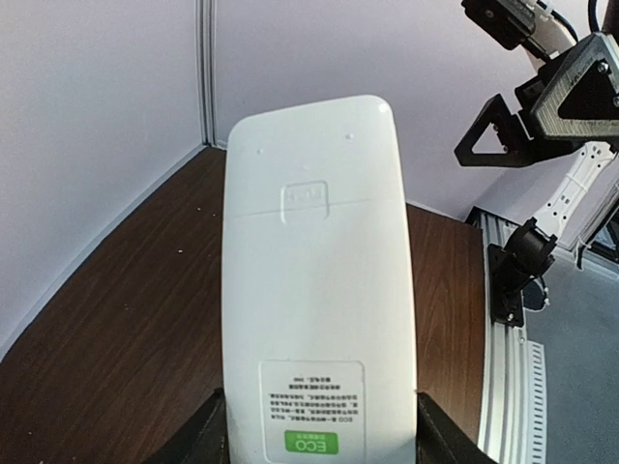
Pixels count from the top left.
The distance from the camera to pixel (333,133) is 9.0 cm.
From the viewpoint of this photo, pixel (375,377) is 7.5 cm away.
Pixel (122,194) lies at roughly 58.5 cm from the camera.
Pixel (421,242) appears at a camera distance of 62.0 cm.
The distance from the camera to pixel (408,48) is 53.8 cm.
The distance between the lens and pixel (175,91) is 63.3 cm.
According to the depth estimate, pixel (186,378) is 38.3 cm from the camera.
